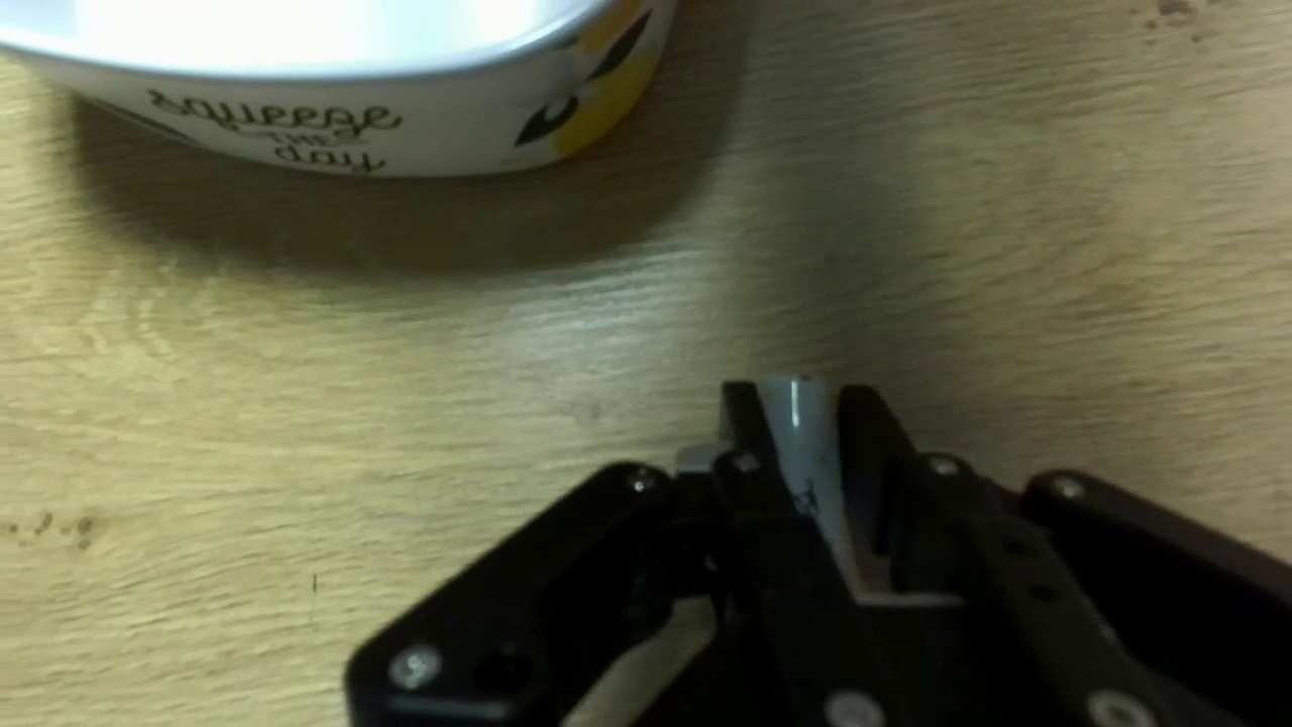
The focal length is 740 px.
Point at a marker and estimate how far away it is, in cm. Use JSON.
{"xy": [804, 433], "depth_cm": 16.2}
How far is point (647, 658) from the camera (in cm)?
17.4
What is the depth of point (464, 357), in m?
0.185
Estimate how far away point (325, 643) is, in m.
0.177
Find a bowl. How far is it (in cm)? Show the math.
Location: (454, 152)
Edges: (67, 88), (644, 88)
Size in pixels = 644 - 67 = 577 px
Physical size ≈ 12.1 cm
Depth = focal length · physical size / size in pixels = 740 · 12.1 / 577 = 15.5 cm
